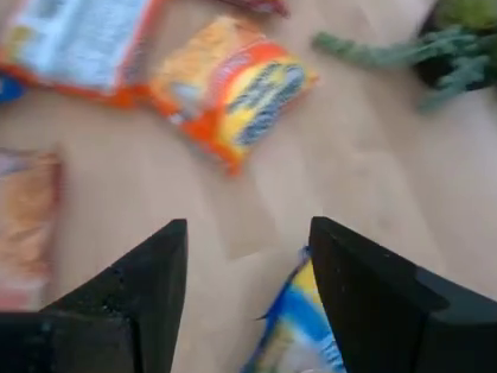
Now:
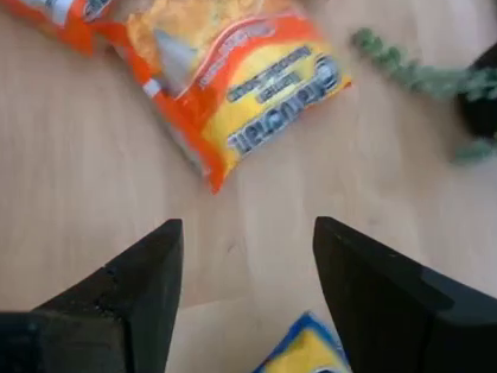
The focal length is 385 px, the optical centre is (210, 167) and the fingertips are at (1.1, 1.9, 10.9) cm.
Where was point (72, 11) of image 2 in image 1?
[114, 85]
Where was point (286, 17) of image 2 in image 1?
[256, 45]
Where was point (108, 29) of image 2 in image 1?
[139, 89]
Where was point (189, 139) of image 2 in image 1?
[209, 147]
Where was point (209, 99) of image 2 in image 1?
[215, 117]
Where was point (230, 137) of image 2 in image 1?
[235, 137]
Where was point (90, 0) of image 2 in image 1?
[123, 74]
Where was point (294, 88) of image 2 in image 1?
[273, 92]
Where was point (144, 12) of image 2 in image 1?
[159, 72]
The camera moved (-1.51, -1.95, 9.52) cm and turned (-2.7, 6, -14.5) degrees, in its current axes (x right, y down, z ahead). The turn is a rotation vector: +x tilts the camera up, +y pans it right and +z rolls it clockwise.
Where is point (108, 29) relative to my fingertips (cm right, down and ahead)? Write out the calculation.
In image 1: (139, 89)
Lens distortion: small
Corrected for the turn = (139, 89) rotated by (2.7, -6, 14.5) degrees = (121, 47)
Shift in y = 47 - 29 = 18 px
Pixels from centre = 47 - 167 = -120 px
Depth = (focal length · move down - pixels from centre · move ahead) / shift = (385 · (-1.95) - (-120) · 9.52) / 18 = (-750.75 - (-1142.4)) / 18 = 391.65 / 18 = 21.8 cm
Right of the camera = (x - centre x) · depth / focal length = (108 - 210) · 21.8 / 385 = -5.8 cm
Down from the camera = (y - centre y) · depth / focal length = (29 - 167) · 21.8 / 385 = -7.8 cm
Offset = (right, down, depth) - fingertips = (-5.8, -7.8, 21.8) - (1.1, 1.9, 10.9) = (-6.9, -9.7, 10.9) cm
Between the fingers? no
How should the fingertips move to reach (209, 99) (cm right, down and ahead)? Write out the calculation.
In image 1: (215, 117)
Lens distortion: small
Corrected for the turn = (215, 117) rotated by (2.7, -6, 14.5) degrees = (190, 96)
Shift in x = 190 - 209 = -19 px
Pixels from centre = 190 - 210 = -20 px
Depth = (focal length · move right - pixels from centre · move ahead) / shift = (385 · (-1.51) - (-20) · 9.52) / (-19) = (-581.35 - (-190.4)) / (-19) = -390.95 / (-19) = 20.6 cm
Right of the camera = (x - centre x) · depth / focal length = (209 - 210) · 20.6 / 385 = -0.1 cm
Down from the camera = (y - centre y) · depth / focal length = (99 - 167) · 20.6 / 385 = -3.6 cm
Offset = (right, down, depth) - fingertips = (-0.1, -3.6, 20.6) - (1.1, 1.9, 10.9) = (-1.2, -5.5, 9.7) cm
Between the fingers? no
